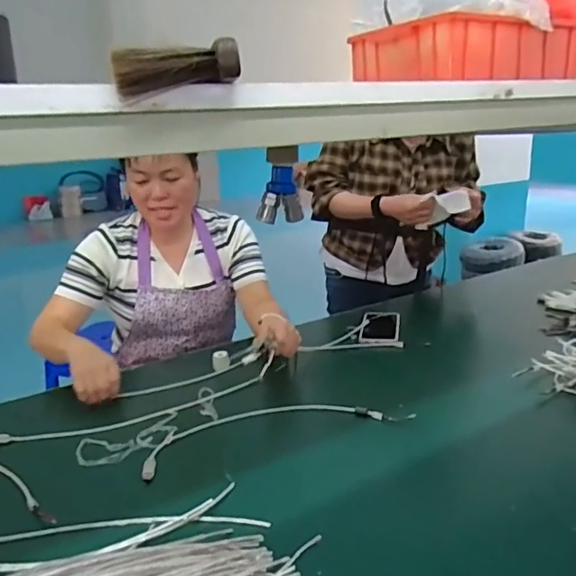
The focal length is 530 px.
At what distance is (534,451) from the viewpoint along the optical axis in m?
0.72

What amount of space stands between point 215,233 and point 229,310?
0.649 feet

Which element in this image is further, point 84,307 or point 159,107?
point 84,307

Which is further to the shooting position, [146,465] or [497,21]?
[146,465]

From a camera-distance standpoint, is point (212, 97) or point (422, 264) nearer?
point (212, 97)

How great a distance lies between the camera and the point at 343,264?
5.238ft

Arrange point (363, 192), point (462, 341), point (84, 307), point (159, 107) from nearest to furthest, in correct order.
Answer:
point (159, 107)
point (84, 307)
point (363, 192)
point (462, 341)

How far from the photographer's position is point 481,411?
843 mm

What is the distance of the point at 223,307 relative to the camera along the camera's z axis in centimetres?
127.7

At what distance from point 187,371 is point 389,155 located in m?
0.75

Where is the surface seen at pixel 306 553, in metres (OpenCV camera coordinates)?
(0.020, 0.288, 0.578)

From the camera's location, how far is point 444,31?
643 millimetres

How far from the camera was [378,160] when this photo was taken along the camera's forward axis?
54.14 inches

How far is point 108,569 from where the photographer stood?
46.3 centimetres

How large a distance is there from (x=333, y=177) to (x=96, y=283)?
648 millimetres

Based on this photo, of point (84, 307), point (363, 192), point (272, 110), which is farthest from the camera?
point (363, 192)

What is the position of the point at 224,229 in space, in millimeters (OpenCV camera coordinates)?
(-150, -137, 1255)

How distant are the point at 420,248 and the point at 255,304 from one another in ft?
1.72

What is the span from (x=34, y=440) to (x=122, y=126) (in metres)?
0.66

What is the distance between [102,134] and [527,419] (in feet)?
2.39

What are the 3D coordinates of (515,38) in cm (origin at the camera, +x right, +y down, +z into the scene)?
(29.9, -32.7, 70.0)

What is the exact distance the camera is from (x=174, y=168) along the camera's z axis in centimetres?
108.3

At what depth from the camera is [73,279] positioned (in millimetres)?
1152
